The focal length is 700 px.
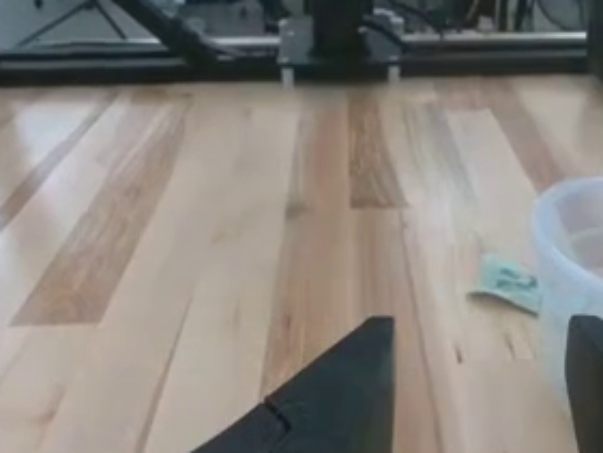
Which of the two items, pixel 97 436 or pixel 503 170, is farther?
pixel 503 170

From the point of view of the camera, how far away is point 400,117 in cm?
61.9

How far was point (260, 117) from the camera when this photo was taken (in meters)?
0.634

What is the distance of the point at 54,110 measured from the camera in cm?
67.3

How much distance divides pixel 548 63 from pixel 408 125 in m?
0.219

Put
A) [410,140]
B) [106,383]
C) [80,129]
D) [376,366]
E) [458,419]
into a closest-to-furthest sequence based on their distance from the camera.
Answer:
[376,366], [458,419], [106,383], [410,140], [80,129]

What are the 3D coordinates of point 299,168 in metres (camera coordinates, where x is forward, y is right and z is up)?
(0.534, 0.000, 0.044)

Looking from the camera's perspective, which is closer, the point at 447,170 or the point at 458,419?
the point at 458,419

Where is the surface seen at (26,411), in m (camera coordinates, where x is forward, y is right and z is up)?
(0.332, -0.119, -0.082)

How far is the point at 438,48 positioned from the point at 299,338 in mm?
496

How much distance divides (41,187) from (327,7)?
1.062ft

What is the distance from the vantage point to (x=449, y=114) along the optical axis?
0.619 metres

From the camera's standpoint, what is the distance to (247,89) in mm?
700

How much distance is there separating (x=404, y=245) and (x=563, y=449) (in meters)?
0.176

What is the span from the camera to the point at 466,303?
371 millimetres

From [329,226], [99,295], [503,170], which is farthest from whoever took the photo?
[503,170]

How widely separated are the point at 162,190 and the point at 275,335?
195 millimetres

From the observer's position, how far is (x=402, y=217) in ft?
1.509

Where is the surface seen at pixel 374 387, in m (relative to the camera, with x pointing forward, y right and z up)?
(0.081, 0.009, -0.019)

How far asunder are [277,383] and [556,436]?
0.128 m

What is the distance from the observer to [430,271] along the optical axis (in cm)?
40.1

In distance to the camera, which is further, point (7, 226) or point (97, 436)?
point (7, 226)

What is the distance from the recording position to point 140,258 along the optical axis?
1.433 feet
